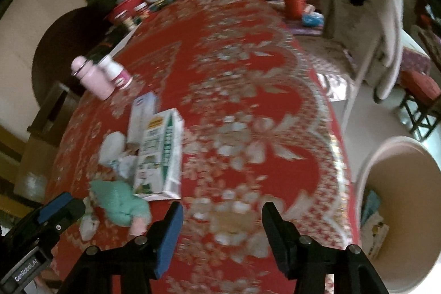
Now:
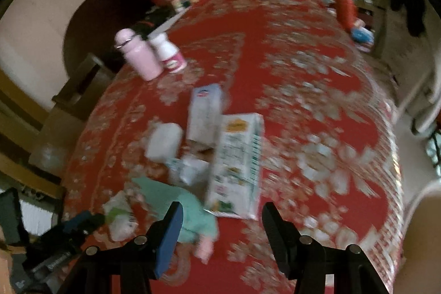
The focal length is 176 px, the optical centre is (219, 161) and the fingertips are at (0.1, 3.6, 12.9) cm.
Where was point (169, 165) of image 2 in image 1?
[111, 165]
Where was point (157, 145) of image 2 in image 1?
[105, 152]
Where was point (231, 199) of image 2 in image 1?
[149, 181]
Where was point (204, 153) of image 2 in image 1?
[137, 151]
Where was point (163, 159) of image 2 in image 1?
[108, 162]
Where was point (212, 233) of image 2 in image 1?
[143, 214]
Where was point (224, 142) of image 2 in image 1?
[145, 137]
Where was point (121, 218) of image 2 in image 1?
[85, 219]
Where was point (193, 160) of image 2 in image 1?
[125, 156]
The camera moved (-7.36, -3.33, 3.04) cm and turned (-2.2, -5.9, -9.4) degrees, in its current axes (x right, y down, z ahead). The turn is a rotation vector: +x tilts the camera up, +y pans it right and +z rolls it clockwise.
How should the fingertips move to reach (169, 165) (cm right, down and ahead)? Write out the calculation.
Same point in image 1: (111, 165)
Lens distortion: too large to triangulate
Estimated depth ≈ 21.1 cm
Right of the camera ≈ -6.2 cm
Down from the camera ≈ 0.5 cm
Offset = (right, down, depth) − fingertips = (-6.2, 0.5, 21.1) − (0.1, 3.6, 12.9) = (-6.3, -3.1, 8.2) cm
Between the fingers? no
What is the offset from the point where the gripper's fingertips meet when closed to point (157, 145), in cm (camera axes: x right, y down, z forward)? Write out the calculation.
Same point in image 1: (105, 152)
Lens distortion: too large to triangulate
Estimated depth ≈ 24.8 cm
Right of the camera ≈ -9.2 cm
Down from the camera ≈ -2.5 cm
Offset = (right, down, depth) − fingertips = (-9.2, -2.5, 24.8) − (0.1, 3.6, 12.9) = (-9.3, -6.1, 11.9) cm
Between the fingers? no
